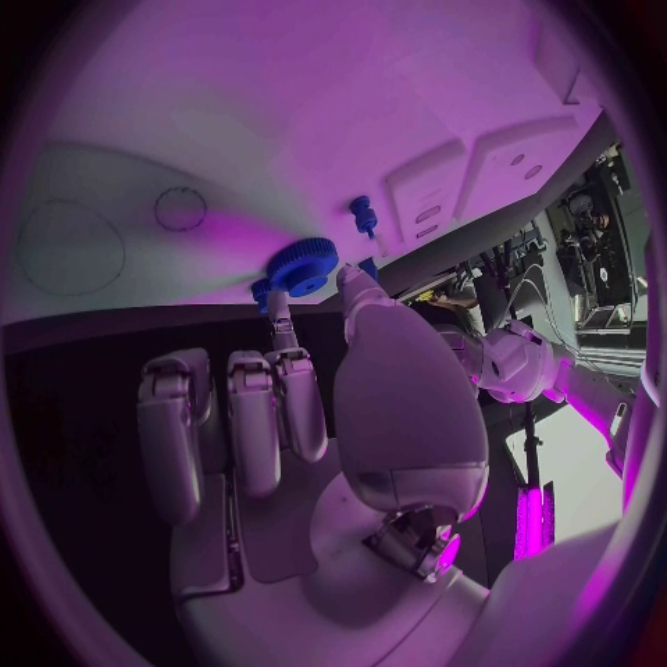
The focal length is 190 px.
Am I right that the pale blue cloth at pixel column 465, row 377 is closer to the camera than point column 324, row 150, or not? I can't tell, because I don't see any pale blue cloth.
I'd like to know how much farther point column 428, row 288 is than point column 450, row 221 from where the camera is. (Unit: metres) ~1.300 meters
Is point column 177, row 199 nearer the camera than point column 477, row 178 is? yes
